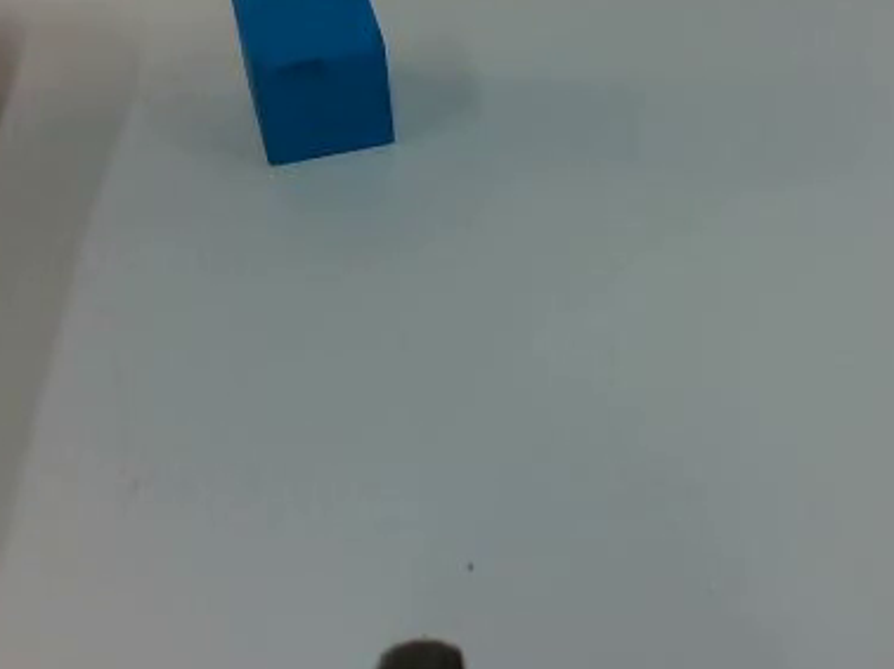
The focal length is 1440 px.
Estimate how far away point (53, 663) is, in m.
0.424
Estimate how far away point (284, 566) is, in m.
0.444
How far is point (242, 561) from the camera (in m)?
0.445
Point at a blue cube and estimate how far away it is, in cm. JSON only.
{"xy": [308, 29], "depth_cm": 53.4}
